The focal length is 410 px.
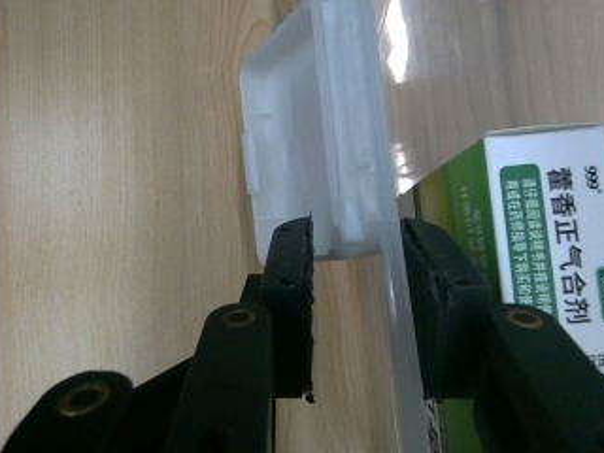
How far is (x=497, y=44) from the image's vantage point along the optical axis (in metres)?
0.19

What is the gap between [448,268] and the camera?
0.07 meters

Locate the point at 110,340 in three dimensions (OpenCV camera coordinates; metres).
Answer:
(-0.083, 0.050, 0.181)

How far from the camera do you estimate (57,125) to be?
19.0 centimetres

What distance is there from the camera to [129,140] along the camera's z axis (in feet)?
0.62

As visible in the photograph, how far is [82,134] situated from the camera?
189 mm

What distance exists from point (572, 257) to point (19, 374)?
0.21 metres

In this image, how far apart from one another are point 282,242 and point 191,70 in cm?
13.4

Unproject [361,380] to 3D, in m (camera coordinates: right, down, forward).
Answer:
(0.026, 0.066, 0.176)

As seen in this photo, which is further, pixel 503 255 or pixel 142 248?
pixel 142 248

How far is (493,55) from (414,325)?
0.526 feet

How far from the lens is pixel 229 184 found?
0.608 ft

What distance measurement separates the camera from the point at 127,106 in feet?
0.62

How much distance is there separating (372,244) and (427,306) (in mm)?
16

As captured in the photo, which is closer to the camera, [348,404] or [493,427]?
[493,427]

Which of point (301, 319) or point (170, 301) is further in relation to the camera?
point (170, 301)

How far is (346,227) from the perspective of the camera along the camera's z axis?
74 mm

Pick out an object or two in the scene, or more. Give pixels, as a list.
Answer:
- latch (251, 163)
